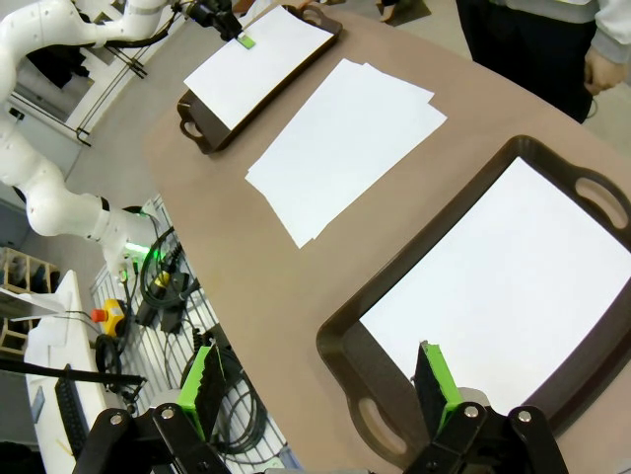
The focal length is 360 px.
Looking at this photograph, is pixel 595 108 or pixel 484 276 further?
pixel 595 108

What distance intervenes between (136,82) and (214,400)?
413.1 cm

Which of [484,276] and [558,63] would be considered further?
[558,63]

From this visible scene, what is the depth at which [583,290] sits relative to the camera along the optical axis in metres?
0.321

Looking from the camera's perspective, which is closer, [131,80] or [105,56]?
[105,56]

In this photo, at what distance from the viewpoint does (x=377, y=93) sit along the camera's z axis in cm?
55.7

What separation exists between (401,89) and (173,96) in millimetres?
2732

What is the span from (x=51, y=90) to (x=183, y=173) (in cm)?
378.3

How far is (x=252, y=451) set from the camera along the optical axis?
603mm

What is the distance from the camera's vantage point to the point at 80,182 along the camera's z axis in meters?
3.194

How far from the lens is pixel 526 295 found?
1.160 ft

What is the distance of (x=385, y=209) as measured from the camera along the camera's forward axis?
48.3cm

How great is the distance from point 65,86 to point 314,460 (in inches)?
170.69

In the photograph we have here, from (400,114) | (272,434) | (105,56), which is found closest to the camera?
(400,114)

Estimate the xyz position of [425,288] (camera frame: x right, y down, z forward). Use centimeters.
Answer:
(13.0, 5.3, 41.5)

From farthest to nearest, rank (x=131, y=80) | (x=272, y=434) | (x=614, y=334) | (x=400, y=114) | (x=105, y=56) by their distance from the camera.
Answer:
(x=131, y=80) → (x=105, y=56) → (x=272, y=434) → (x=400, y=114) → (x=614, y=334)

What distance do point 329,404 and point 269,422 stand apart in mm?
247

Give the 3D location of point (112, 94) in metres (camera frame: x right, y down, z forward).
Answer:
(-2.374, -1.741, 3.390)

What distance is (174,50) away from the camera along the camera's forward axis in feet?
10.079

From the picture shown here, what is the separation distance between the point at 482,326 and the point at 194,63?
316.2 cm

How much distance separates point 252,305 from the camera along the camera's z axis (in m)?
0.537

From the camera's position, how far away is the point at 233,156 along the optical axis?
2.216 ft

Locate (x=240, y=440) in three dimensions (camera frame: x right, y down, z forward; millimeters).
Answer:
(-154, 388, 622)
